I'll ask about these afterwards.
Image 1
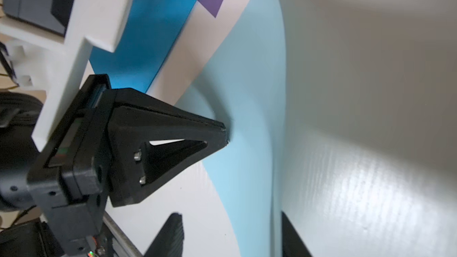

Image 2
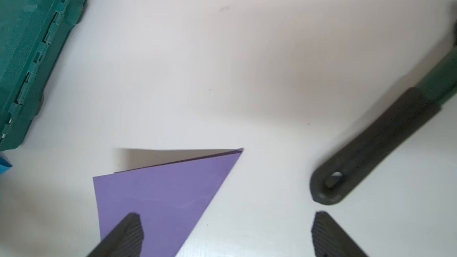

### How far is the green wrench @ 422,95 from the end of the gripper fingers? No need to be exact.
Approx. 18 centimeters.

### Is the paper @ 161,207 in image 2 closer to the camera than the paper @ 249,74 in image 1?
No.

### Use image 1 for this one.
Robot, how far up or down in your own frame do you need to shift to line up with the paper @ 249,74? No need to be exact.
3 centimeters up.

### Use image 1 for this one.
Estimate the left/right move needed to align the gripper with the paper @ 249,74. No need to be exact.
2 centimeters right.

